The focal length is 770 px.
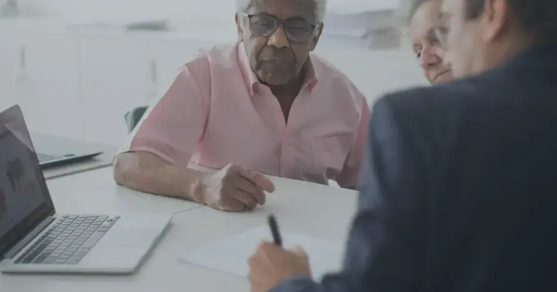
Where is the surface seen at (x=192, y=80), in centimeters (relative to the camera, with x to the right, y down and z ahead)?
(-24, -18, 211)

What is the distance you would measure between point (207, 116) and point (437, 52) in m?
0.65

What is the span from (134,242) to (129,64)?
2.37 m

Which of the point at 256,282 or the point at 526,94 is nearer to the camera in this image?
the point at 526,94

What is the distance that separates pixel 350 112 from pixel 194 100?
0.48m

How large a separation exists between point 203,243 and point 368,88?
60.8 inches

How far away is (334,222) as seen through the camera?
5.45 feet

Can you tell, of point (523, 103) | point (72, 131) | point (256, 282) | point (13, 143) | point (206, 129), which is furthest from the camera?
point (72, 131)

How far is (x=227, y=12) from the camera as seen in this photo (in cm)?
383

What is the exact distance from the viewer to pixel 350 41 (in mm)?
2989

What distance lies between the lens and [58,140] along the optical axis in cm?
245

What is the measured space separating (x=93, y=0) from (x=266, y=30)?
2564 millimetres

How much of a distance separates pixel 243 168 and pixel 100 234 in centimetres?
39

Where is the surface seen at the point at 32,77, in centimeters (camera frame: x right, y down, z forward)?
(-136, -38, 421)

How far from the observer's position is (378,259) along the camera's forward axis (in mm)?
817

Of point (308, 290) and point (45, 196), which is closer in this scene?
point (308, 290)

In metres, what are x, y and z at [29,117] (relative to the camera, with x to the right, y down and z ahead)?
(-1.39, -0.16, 4.27)

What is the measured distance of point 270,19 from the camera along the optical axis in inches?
82.1

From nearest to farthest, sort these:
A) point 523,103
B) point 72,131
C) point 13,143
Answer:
point 523,103 < point 13,143 < point 72,131

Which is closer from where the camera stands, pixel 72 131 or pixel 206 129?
pixel 206 129

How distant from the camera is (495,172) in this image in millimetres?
808

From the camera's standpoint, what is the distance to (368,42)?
295 cm

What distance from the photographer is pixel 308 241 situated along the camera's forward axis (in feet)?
4.95
